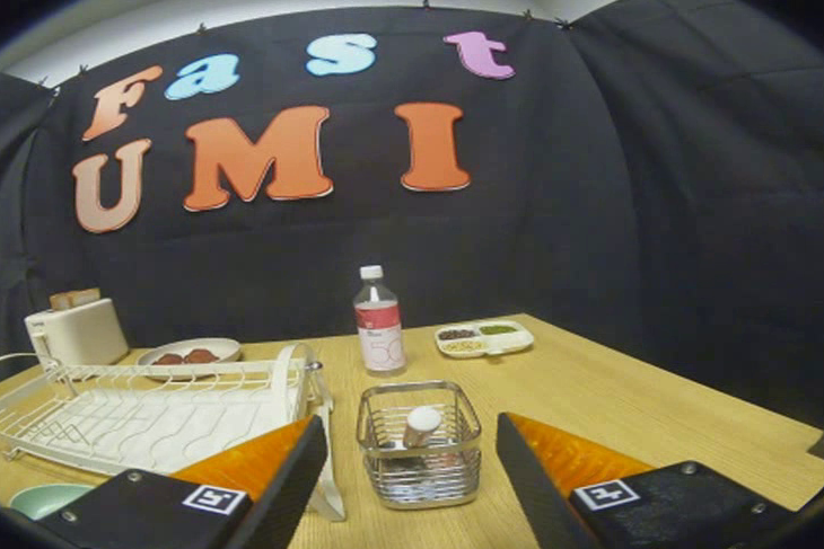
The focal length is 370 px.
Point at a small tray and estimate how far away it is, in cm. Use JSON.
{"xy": [492, 343], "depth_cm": 58.0}
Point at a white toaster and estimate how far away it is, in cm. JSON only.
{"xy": [86, 331], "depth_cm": 50.3}
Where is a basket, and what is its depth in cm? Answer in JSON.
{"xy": [427, 475], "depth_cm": 23.0}
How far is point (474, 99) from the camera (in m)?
0.747
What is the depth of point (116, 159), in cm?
67.0
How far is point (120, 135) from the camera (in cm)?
65.9
